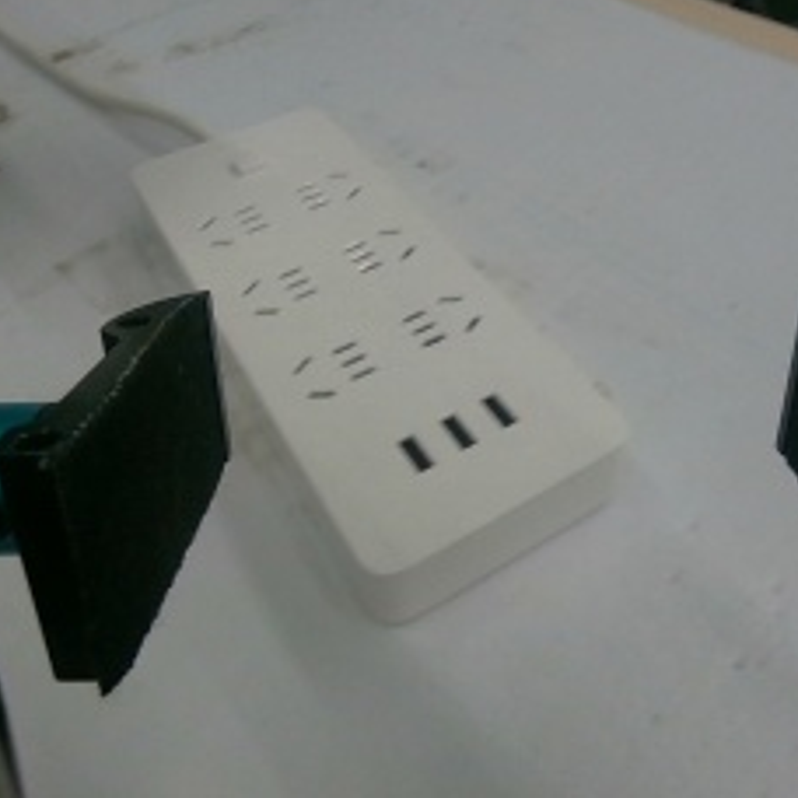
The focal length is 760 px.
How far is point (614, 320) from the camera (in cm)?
28.6
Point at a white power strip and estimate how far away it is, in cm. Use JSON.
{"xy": [453, 432], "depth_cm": 21.7}
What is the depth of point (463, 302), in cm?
25.1
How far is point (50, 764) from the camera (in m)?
0.189
